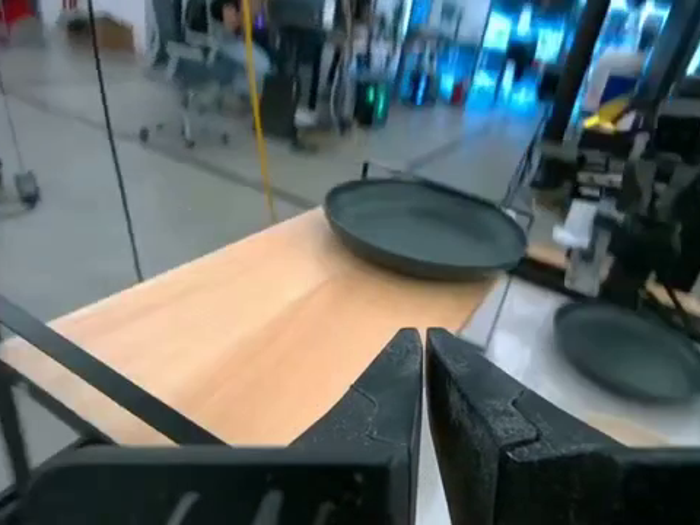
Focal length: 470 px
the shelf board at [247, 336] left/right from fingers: Left: 0.092 meters
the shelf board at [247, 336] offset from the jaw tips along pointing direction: 0.156 meters
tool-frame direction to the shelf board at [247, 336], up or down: Down
